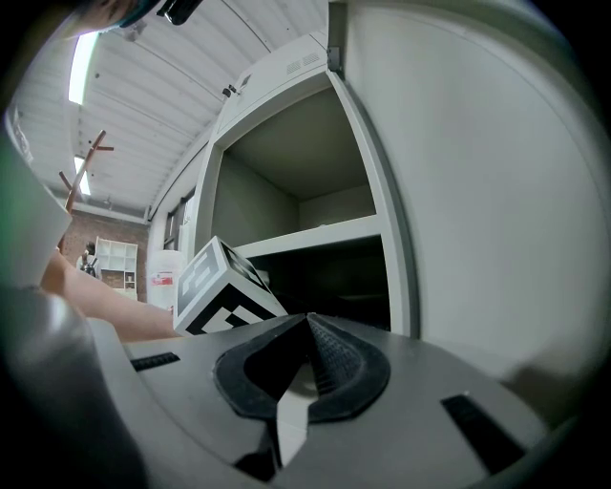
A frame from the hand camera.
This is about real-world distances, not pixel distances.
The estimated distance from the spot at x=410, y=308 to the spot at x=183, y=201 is 3.48 m.
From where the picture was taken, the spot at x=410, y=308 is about 0.07 m away.
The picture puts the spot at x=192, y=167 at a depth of 1.67 m.
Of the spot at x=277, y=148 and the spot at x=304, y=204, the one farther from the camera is the spot at x=304, y=204.
